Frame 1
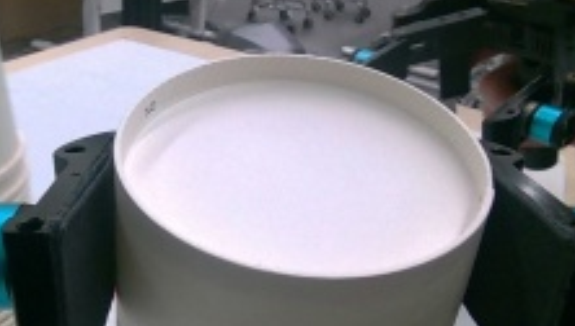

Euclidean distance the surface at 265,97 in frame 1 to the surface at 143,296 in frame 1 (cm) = 4.7
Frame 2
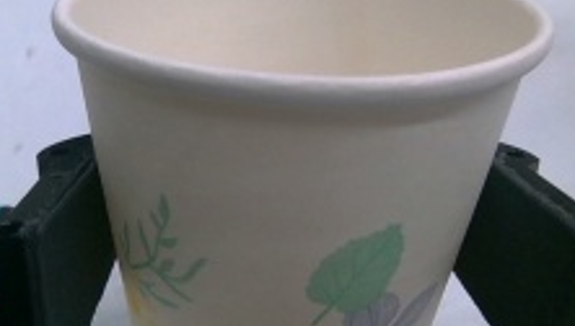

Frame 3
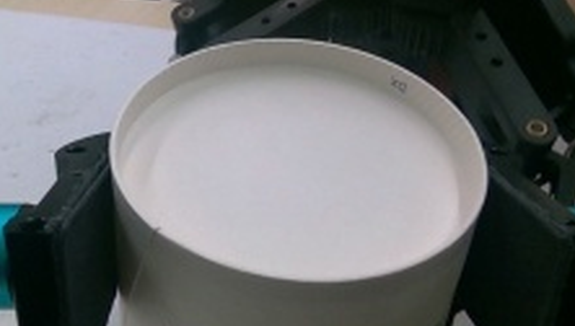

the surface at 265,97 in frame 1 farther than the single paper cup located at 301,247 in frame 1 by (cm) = 3.3
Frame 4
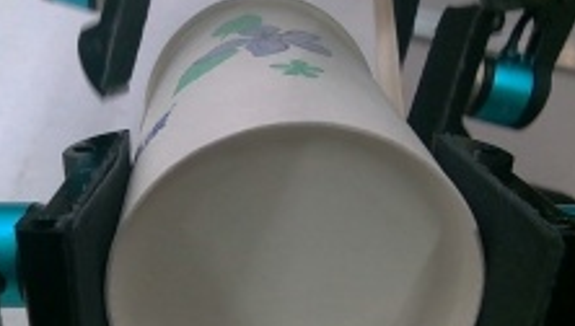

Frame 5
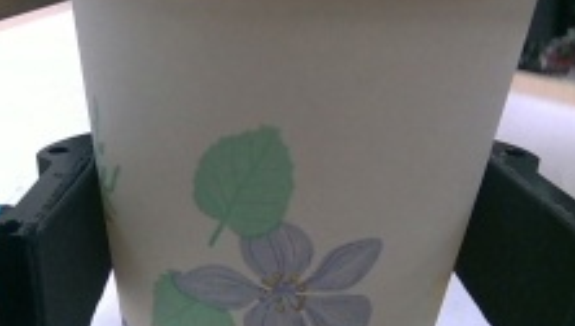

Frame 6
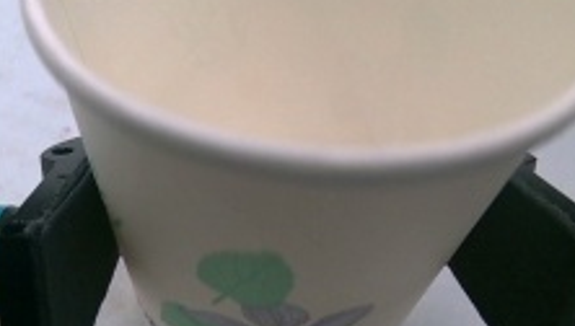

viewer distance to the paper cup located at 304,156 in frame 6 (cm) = 4.8
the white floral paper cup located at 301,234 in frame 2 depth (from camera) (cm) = 6.7
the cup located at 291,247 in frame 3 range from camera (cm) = 7.9
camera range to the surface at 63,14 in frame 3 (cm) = 50.4
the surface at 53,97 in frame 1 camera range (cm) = 49.6
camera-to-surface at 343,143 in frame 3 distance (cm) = 9.7
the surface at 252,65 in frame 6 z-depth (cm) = 9.5
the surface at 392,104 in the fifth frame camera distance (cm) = 6.5
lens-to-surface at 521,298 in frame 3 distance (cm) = 8.6
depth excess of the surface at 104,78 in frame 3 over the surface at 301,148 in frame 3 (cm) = 29.2
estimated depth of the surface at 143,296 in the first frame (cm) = 8.3
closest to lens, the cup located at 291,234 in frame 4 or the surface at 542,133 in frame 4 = cup located at 291,234 in frame 4
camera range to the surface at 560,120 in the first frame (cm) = 23.2
